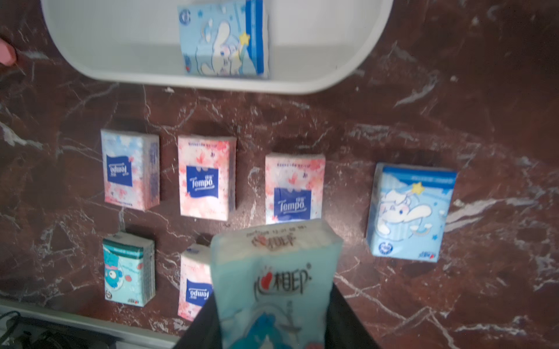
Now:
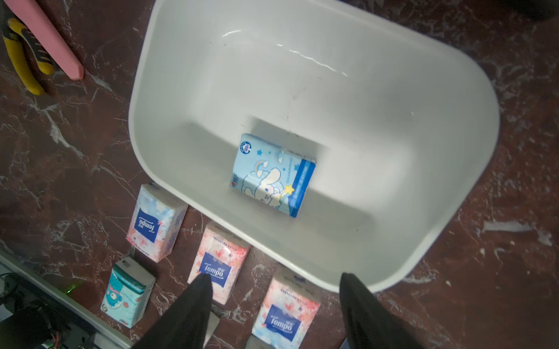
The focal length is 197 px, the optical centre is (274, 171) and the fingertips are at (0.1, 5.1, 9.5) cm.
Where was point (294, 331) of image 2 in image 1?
[308, 206]
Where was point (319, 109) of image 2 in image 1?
out of view
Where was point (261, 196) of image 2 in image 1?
[220, 65]
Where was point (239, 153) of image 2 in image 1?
[181, 28]
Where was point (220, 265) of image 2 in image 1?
[206, 172]
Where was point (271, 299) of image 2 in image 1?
[272, 182]
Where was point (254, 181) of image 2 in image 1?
[206, 51]
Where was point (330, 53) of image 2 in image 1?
out of view
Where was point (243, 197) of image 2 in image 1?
[203, 77]
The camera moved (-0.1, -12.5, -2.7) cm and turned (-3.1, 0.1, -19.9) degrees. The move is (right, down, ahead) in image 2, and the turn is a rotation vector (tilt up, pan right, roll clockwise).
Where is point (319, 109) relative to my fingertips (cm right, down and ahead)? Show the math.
Same point in image 1: out of view, so can't triangulate
Estimated depth: about 18.8 cm
Right of the camera: about 4.3 cm
Down from the camera: about -5.5 cm
Offset = (right, down, depth) - fingertips = (4.3, -5.5, 18.8) - (0.1, 5.1, 9.5) = (4.2, -10.6, 9.3) cm
Between the fingers? no
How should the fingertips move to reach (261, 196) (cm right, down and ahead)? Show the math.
Same point in image 1: (220, 65)
Lens distortion: small
With the camera's turn undone = (220, 65) rotated by (3.1, -0.1, 19.9) degrees = (260, 38)
Shift in y = 38 - 196 = -158 px
Pixels from centre = 38 - 171 = -133 px
Depth = (focal length * move down - pixels from centre * move ahead) / shift = (197 * (-12.5) - (-133) * (-2.7)) / (-158) = (-2462.5 - 359.1) / (-158) = -2821.6 / (-158) = 17.9 cm
Right of the camera: about -1.2 cm
Down from the camera: about 2.1 cm
Offset = (right, down, depth) - fingertips = (-1.2, 2.1, 17.9) - (0.1, 5.1, 9.5) = (-1.3, -3.0, 8.4) cm
Between the fingers? no
